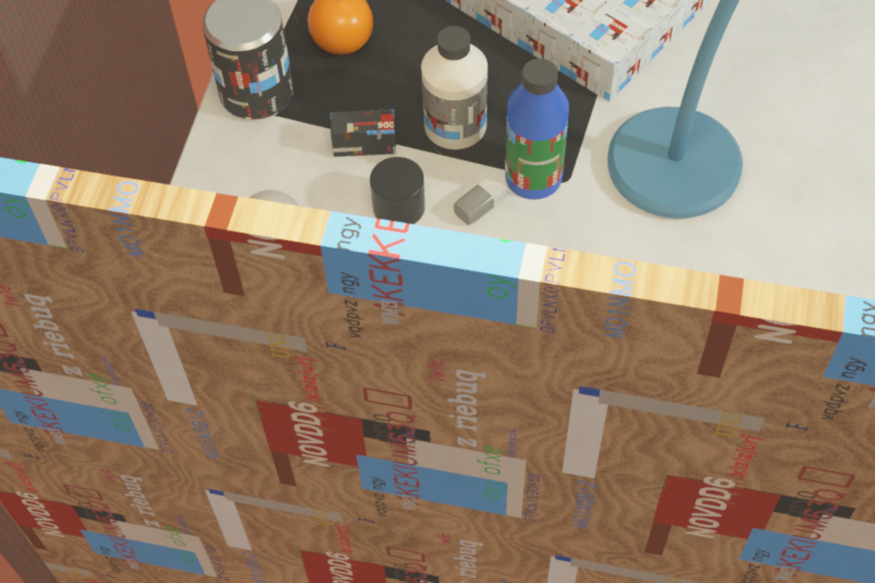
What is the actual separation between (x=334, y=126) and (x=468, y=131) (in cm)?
12.8

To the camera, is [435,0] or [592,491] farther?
[435,0]

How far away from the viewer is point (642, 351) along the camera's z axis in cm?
67.5

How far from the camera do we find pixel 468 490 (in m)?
0.866

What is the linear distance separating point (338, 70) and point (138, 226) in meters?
0.740

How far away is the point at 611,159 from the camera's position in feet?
4.274

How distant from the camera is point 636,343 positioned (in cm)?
67.1

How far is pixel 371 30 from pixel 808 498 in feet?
2.506

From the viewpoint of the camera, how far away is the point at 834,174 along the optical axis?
1.307m

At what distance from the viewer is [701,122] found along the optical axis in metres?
1.321

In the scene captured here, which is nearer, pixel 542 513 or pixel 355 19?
pixel 542 513

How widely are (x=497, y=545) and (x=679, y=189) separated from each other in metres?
0.475

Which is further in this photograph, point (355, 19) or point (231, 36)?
point (355, 19)

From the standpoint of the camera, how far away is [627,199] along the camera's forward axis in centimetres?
129.0

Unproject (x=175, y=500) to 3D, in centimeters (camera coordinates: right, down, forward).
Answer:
(-18.9, 15.1, 99.3)

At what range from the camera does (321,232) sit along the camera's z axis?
65.8 cm

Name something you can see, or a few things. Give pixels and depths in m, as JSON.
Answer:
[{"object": "can", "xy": [249, 56], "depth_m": 1.274}]

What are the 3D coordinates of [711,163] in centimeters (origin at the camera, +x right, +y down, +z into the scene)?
(25.8, -12.0, 129.5)
